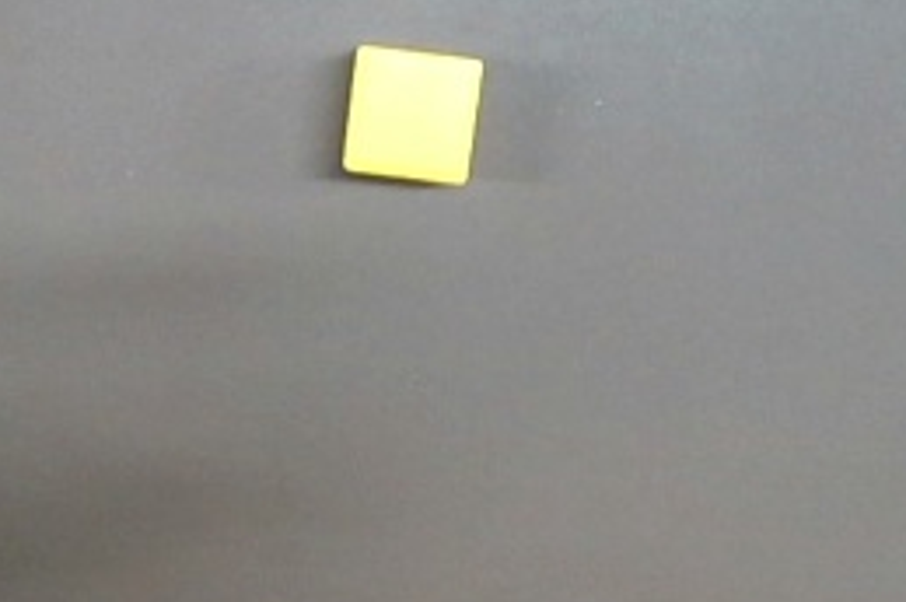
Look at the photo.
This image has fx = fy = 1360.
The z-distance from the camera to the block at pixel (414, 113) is 54.3 cm.
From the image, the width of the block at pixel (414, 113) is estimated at 5.2 cm.
